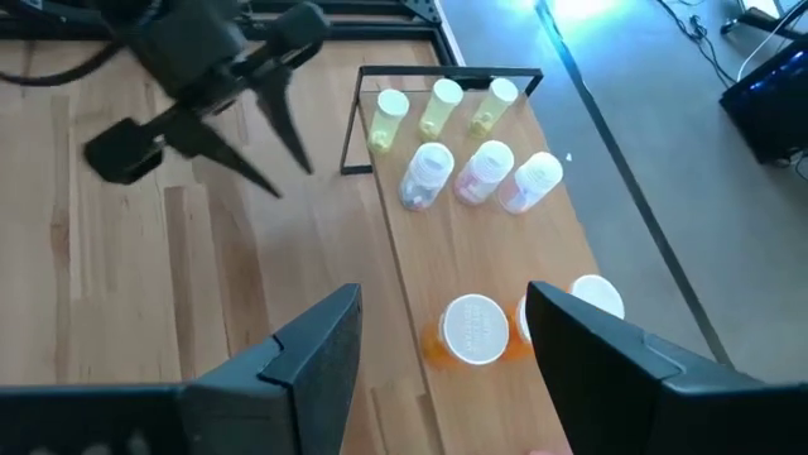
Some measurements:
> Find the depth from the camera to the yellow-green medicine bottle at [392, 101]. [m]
Approximately 0.35 meters.
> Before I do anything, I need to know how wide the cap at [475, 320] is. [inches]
Around 2 inches, I'd say.
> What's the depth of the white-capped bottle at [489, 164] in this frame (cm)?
Estimated at 34 centimeters.
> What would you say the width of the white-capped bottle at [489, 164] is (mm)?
I'd estimate 32 millimeters.
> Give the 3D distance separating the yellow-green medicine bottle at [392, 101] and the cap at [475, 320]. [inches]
I get 8 inches.
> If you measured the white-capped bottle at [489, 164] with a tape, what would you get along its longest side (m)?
Around 0.06 meters, longest side.
